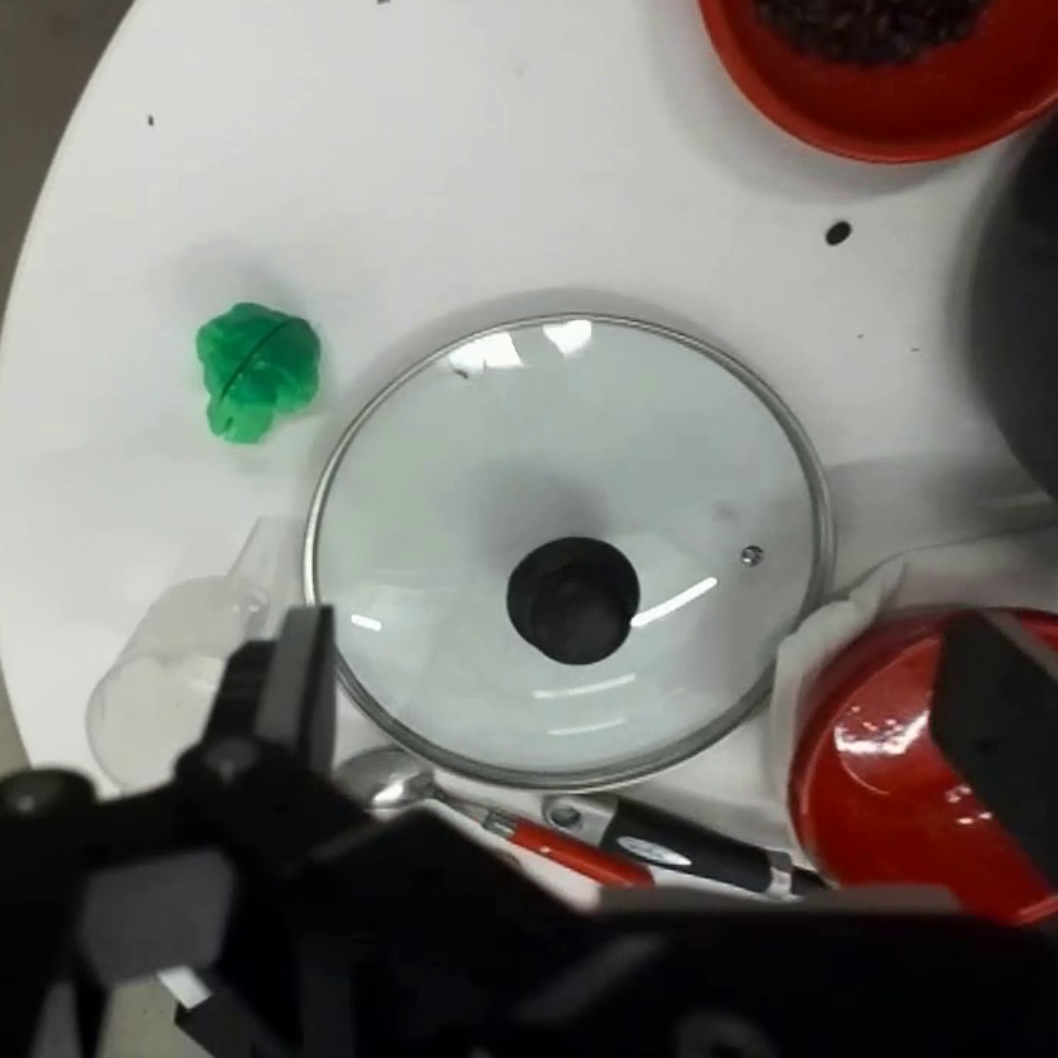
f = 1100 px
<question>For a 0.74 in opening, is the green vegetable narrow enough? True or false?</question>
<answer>False.</answer>
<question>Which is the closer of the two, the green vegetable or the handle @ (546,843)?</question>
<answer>green vegetable</answer>
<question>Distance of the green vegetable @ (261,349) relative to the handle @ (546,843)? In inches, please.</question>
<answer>12.3</answer>
